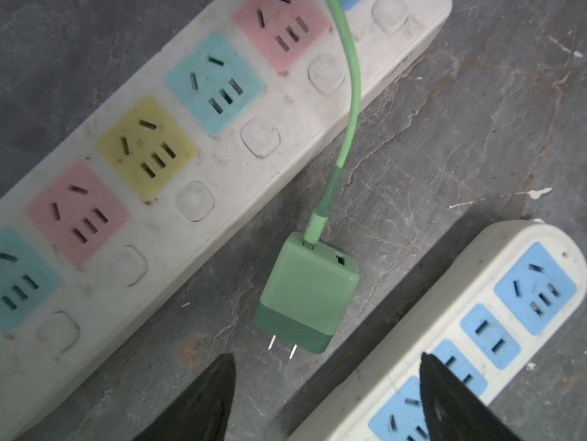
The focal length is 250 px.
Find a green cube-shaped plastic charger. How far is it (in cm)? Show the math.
Location: (314, 278)
Edge pixels: (270, 276), (344, 311)
Size in the image = sqrt((344 - 270)^2 + (311 - 276)^2) = 82 px
Real size ≈ 3.9 cm
Distance = focal length * real size / size in the image = 250 * 3.9 / 82 = 11.9 cm
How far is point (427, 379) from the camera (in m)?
0.087
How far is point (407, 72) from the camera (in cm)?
15.0
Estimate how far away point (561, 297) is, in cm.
12.7
